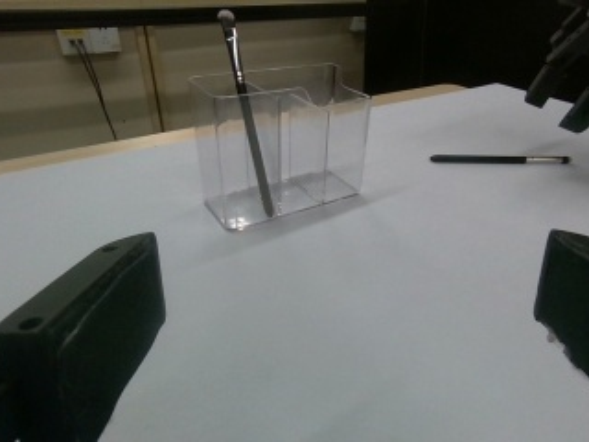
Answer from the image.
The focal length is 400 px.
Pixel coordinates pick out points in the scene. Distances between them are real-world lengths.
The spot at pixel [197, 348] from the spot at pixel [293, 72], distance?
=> 22.8 centimeters
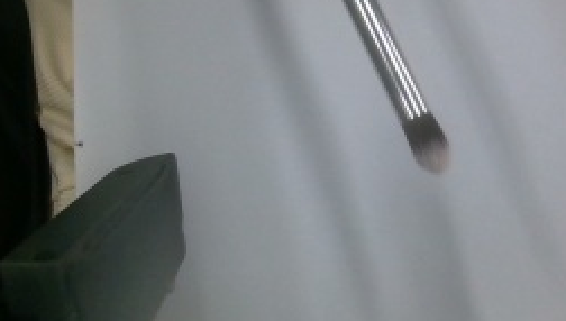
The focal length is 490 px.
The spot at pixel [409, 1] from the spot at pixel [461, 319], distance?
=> 12.0 centimeters
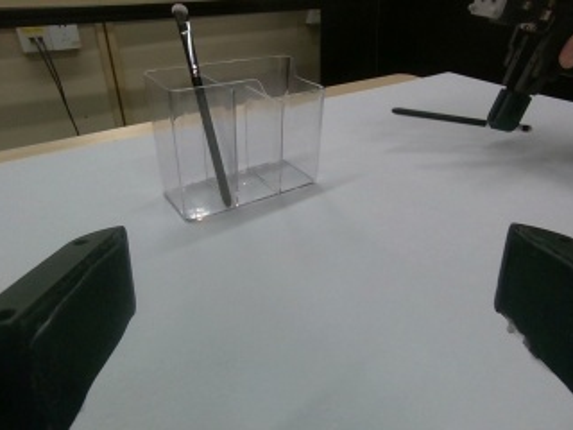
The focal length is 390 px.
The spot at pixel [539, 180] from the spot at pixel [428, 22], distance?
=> 111.9 centimeters
